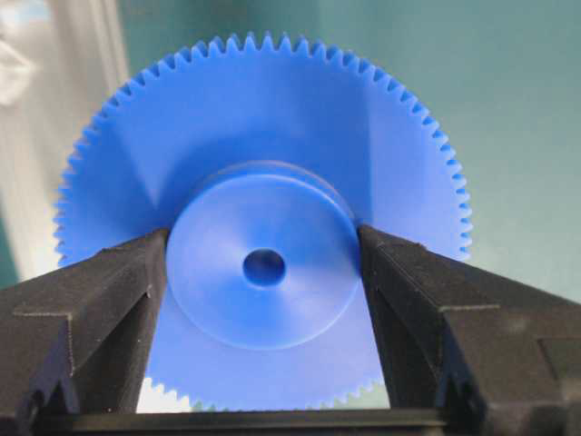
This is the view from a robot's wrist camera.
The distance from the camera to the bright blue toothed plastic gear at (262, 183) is 15.1 cm.
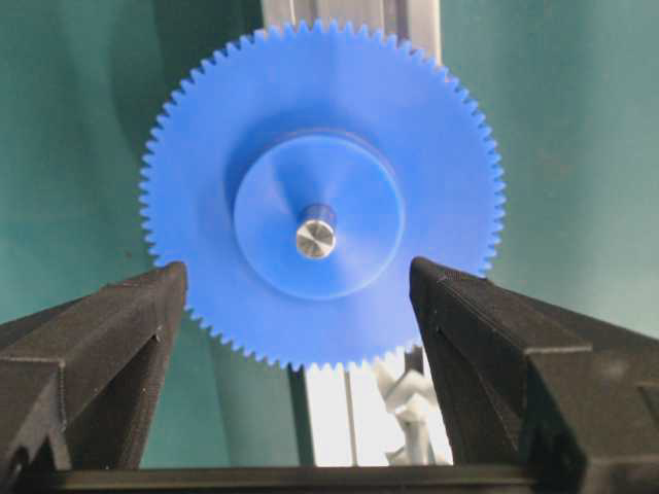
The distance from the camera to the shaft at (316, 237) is 19.4 cm.
